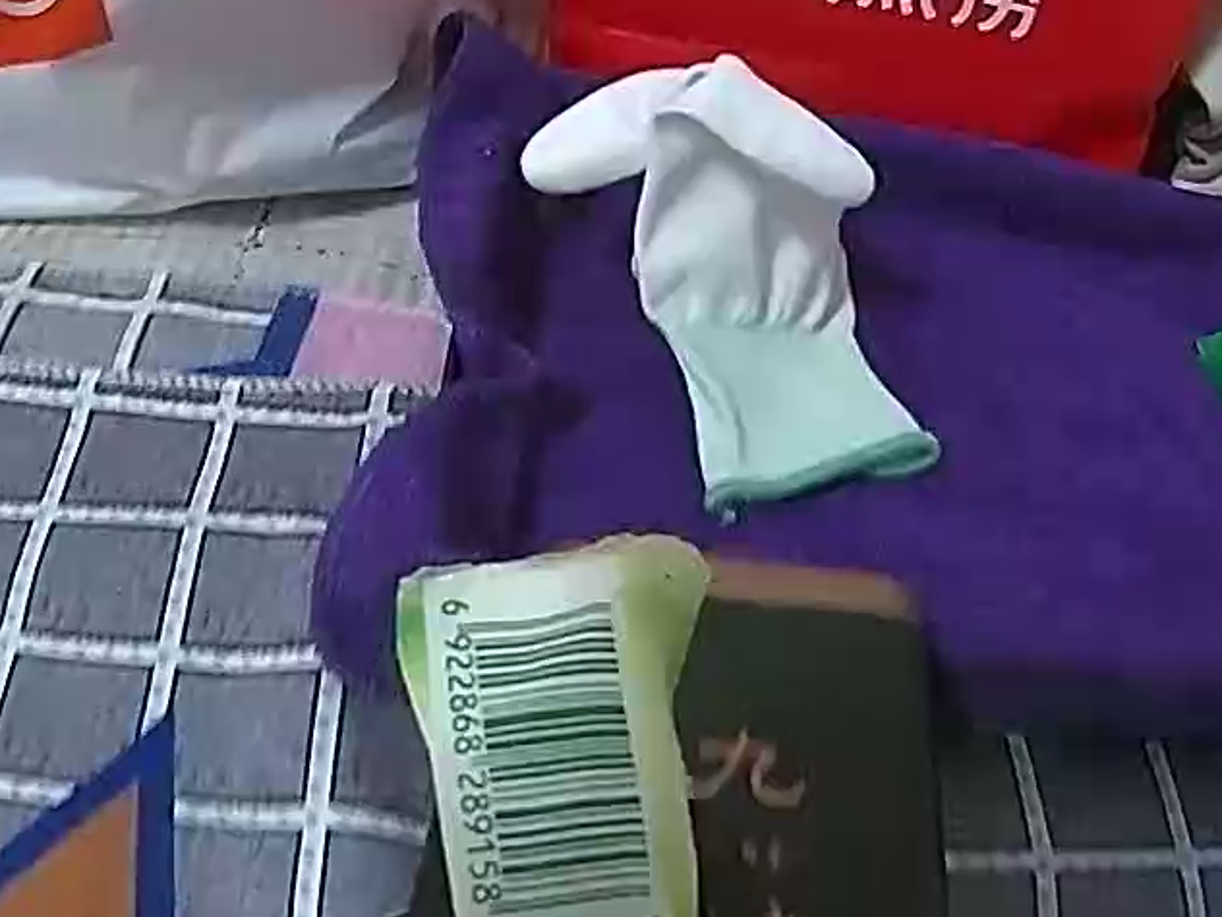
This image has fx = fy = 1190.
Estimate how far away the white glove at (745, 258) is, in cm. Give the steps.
Actual span ~ 12.5 cm
Opposite edges: (642, 72), (865, 474)
Span in the image = sqrt((865 - 642)**2 + (474 - 72)**2) = 460 px
Depth = focal length * actual span / span in the image = 1190 * 12.5 / 460 = 32.3 cm
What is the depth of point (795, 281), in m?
0.340
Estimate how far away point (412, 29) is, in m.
0.345
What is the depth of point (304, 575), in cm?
28.9
